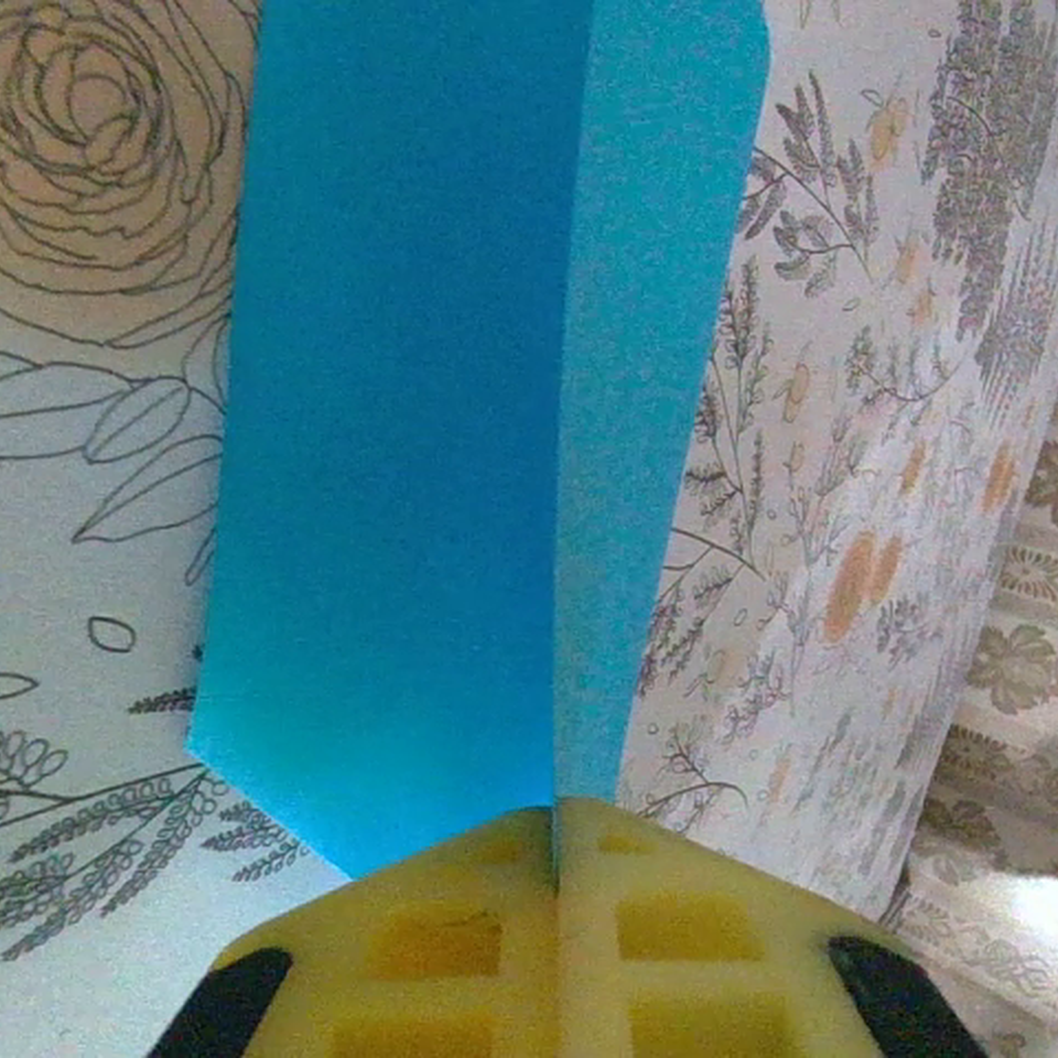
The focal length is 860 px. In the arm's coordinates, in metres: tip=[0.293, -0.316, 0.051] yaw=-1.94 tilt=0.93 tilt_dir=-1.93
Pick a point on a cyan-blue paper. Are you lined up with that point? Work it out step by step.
Cyan-blue paper: pixel (494, 192)
Going straight down, the gripper lands at: (350, 731)
Gap right in the picture ≈ 0.008 m
Gap up in the picture ≈ 0.066 m
Picture right, in the arm's axes = (cos(yaw), sin(yaw)) = (cos(-1.94), sin(-1.94)) = (-0.361, -0.933)
Picture up, in the arm's axes = (-sin(yaw), cos(yaw)) = (0.933, -0.361)
Move = gap right * picture right + gap up * picture up = 0.008 * (-0.361, -0.933) + 0.066 * (0.933, -0.361) = (0.059, -0.031) m
Goal = tip + move = (0.293, -0.316) + (0.059, -0.031) = (0.352, -0.347) m
Length of the move = sqrt(0.059^2 + (-0.031)^2) = 0.067 m
Lined up (within 0.02 m)? 0.067 >= 0.02, so no
